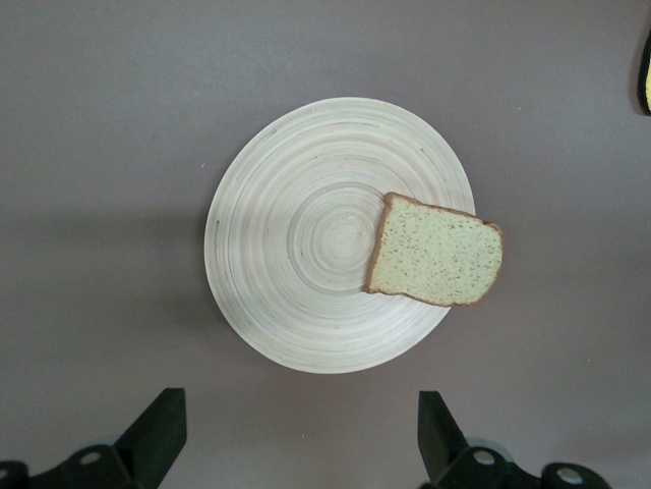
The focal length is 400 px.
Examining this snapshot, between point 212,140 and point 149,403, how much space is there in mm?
302

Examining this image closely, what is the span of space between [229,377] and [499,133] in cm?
43.4

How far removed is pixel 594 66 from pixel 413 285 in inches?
13.85

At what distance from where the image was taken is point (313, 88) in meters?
0.405

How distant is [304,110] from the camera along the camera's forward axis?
0.368m

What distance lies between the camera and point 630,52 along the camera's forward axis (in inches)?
19.13

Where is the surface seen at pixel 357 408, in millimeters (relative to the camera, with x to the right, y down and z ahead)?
(38, 211, 522)

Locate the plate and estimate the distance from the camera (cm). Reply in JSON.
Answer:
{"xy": [315, 275], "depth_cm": 44.9}

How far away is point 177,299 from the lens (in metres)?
0.424

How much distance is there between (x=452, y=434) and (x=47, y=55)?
0.422 metres

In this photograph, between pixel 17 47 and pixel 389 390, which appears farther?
pixel 389 390

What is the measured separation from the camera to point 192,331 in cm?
43.8

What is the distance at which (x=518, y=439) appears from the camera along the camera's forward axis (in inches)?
24.22

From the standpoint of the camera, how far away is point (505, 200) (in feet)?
1.630

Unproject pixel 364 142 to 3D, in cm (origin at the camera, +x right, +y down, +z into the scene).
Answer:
(3.7, -11.1, 40.9)

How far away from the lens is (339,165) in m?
0.416

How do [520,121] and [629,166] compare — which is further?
[629,166]

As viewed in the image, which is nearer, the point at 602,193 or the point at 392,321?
the point at 392,321
